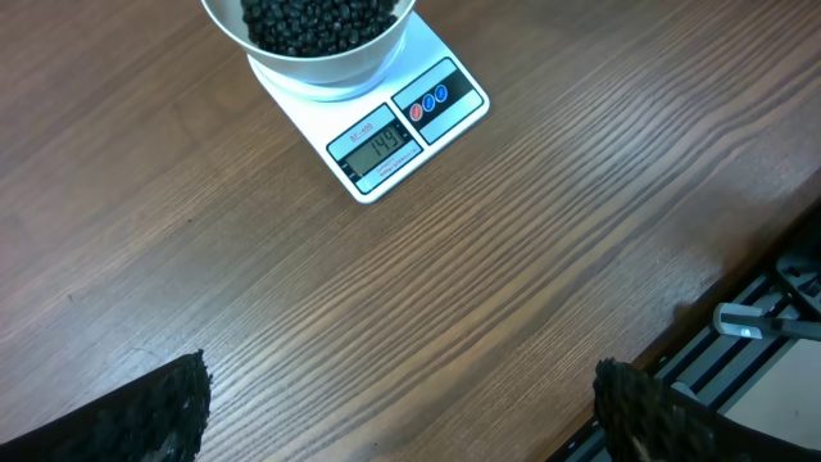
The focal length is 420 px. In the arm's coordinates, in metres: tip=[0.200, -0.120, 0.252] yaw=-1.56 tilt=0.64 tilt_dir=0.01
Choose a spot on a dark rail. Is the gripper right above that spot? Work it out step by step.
Dark rail: at (770, 322)
Where the gripper would land: (408, 327)
Offset right in the picture ≈ 0.301 m
Offset up in the picture ≈ 0.008 m
Picture right, in the arm's axes = (cos(yaw), sin(yaw)) = (cos(-1.56), sin(-1.56)) = (0.011, -1.000)
Picture up, in the arm's axes = (-sin(yaw), cos(yaw)) = (1.000, 0.011)
Move = offset right * picture right + offset up * picture up = 0.301 * (0.011, -1.000) + 0.008 * (1.000, 0.011) = (0.011, -0.301) m
New position = tip + move = (0.200, -0.120) + (0.011, -0.301) = (0.211, -0.421) m
Length of the move = sqrt(0.011^2 + (-0.301)^2) = 0.301 m
Lined up (within 0.02 m)? 0.301 >= 0.02, so no
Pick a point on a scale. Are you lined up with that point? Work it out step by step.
Scale: at (386, 143)
Where the gripper would land: (408, 327)
Offset right in the picture ≈ -0.021 m
Offset up in the picture ≈ 0.158 m
Picture right, in the arm's axes = (cos(yaw), sin(yaw)) = (cos(-1.56), sin(-1.56)) = (0.011, -1.000)
Picture up, in the arm's axes = (-sin(yaw), cos(yaw)) = (1.000, 0.011)
Move = offset right * picture right + offset up * picture up = -0.021 * (0.011, -1.000) + 0.158 * (1.000, 0.011) = (0.158, 0.023) m
New position = tip + move = (0.200, -0.120) + (0.158, 0.023) = (0.358, -0.097) m
Length of the move = sqrt(0.158^2 + 0.023^2) = 0.160 m
Lined up (within 0.02 m)? 0.160 >= 0.02, so no
